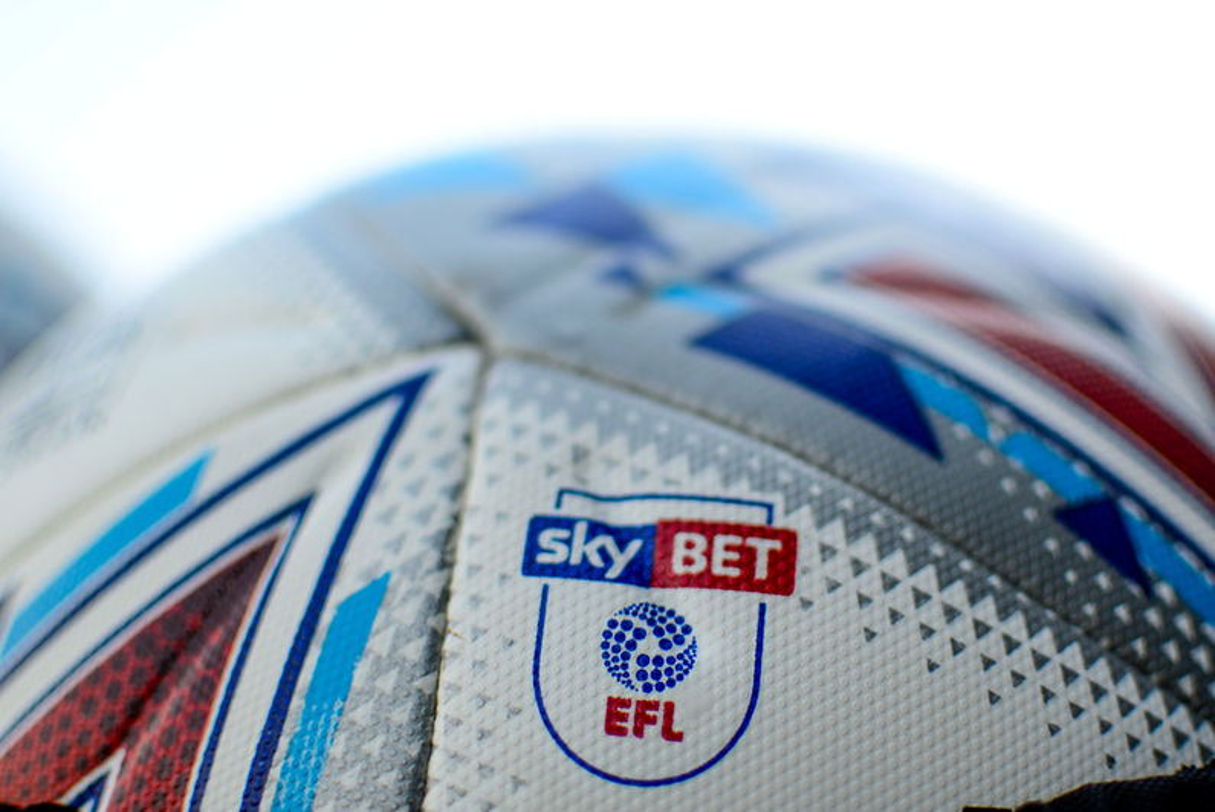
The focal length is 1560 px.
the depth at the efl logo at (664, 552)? Depth: 7.5 inches.
